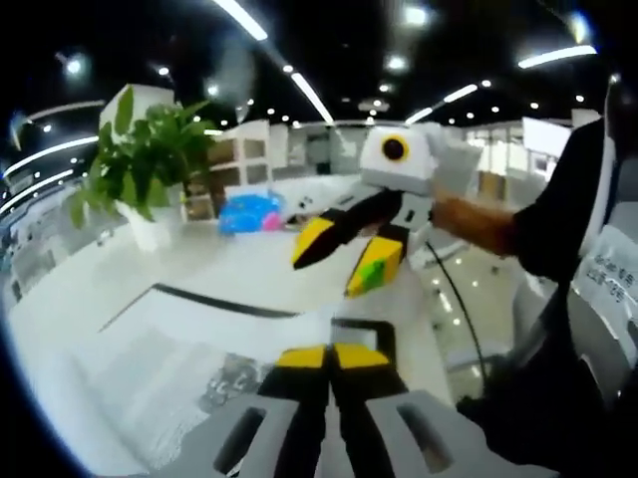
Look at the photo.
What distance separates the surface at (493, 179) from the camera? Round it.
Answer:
3.40 m
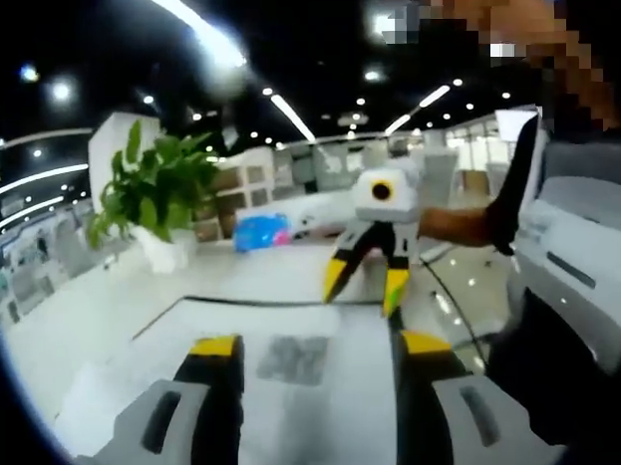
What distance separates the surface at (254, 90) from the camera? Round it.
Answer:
3.00 m
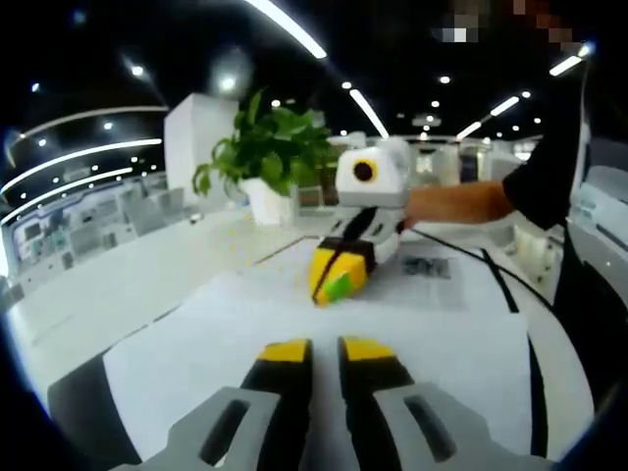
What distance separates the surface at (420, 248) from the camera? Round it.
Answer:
0.28 m
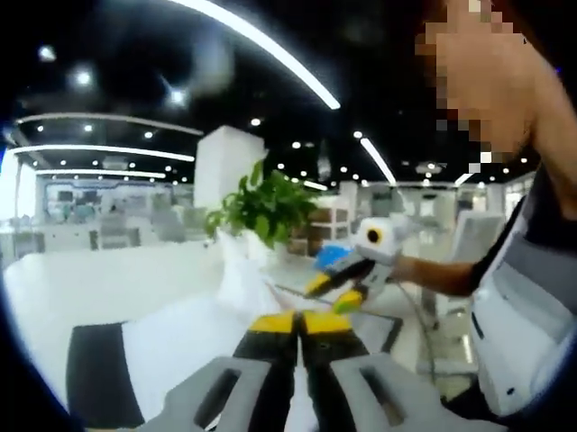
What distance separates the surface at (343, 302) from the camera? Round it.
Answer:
0.22 m
